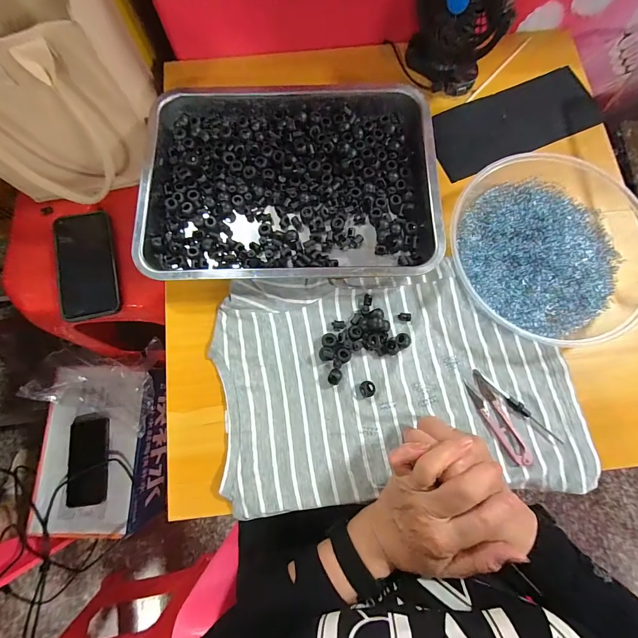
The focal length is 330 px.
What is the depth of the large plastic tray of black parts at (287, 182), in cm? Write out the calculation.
Endpoints: (139, 186), (439, 182)
Real size ~ 36.4 cm
Size in the image = sqrt((439 - 139)**2 + (186 - 182)**2) = 300 px
Depth = focal length * real size / size in the image = 330 * 36.4 / 300 = 40.0 cm
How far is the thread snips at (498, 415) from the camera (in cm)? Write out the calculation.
Endpoints: (472, 373), (527, 466)
Real size ~ 11.9 cm
Size in the image = sqrt((527 - 472)**2 + (466 - 373)**2) = 108 px
Depth = focal length * real size / size in the image = 330 * 11.9 / 108 = 36.4 cm
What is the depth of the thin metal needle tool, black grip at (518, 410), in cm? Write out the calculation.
Endpoints: (472, 374), (563, 442)
Real size ~ 12.5 cm
Size in the image = sqrt((563 - 472)**2 + (442 - 374)**2) = 114 px
Depth = focal length * real size / size in the image = 330 * 12.5 / 114 = 36.2 cm
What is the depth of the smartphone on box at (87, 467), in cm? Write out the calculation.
Endpoints: (89, 414), (86, 506)
Real size ~ 19.2 cm
Size in the image = sqrt((89 - 86)**2 + (506 - 414)**2) = 92 px
Depth = focal length * real size / size in the image = 330 * 19.2 / 92 = 68.9 cm
